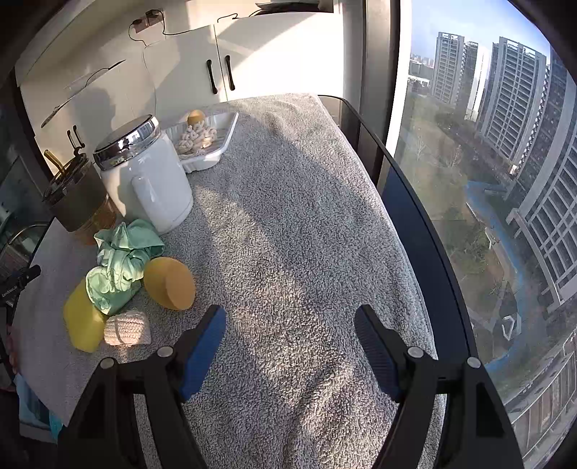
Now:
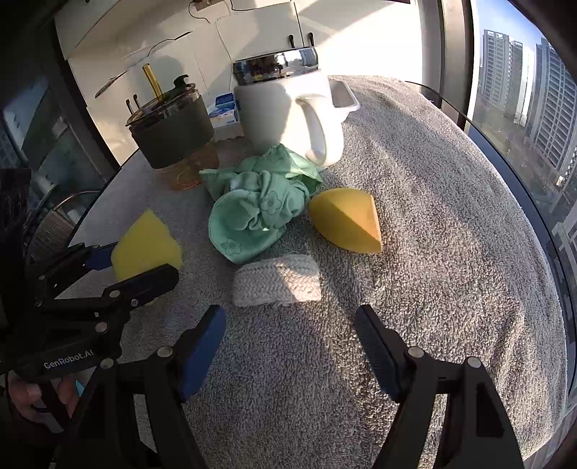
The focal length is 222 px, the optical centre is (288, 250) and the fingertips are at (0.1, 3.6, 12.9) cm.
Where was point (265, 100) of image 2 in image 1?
[114, 185]
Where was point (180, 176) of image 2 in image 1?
[87, 235]
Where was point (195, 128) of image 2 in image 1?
[89, 197]
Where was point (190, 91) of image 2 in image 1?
[81, 165]
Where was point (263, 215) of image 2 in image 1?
[113, 284]
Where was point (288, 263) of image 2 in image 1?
[125, 319]
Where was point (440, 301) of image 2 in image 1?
[239, 350]
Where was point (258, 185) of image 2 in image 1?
[108, 261]
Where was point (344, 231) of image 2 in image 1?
[157, 294]
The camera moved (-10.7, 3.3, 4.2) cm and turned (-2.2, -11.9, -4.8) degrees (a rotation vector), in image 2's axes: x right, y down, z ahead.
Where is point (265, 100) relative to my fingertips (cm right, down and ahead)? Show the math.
Match in image 1: (114, 185)
Lens distortion: too large to triangulate
Estimated depth: about 14.1 cm
Right of the camera: about -1.8 cm
Down from the camera: about -11.5 cm
Offset = (right, down, depth) - fingertips = (-1.8, -11.5, 14.1) - (0.1, 3.6, 12.9) = (-1.9, -15.1, 1.2) cm
Between the fingers? no
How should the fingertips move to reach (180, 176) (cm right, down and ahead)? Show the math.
Match in image 1: (87, 235)
Lens distortion: significant, but it mostly cancels in the depth
With the camera's turn undone = (87, 235) rotated by (2.2, 11.9, 4.8) degrees = (160, 216)
Parallax in y = 216 - 176 = 40 px
Pixels from centre = 216 - 250 = -34 px
Depth = (focal length * move down - pixels from centre * move ahead) / parallax = (222 * 3.3 - (-34) * 4.2) / 40 = (732.6 - (-142.8)) / 40 = 875.4 / 40 = 21.9 cm
Right of the camera: about -12.2 cm
Down from the camera: about -8.4 cm
Offset = (right, down, depth) - fingertips = (-12.2, -8.4, 21.9) - (0.1, 3.6, 12.9) = (-12.3, -12.0, 9.0) cm
Between the fingers? no
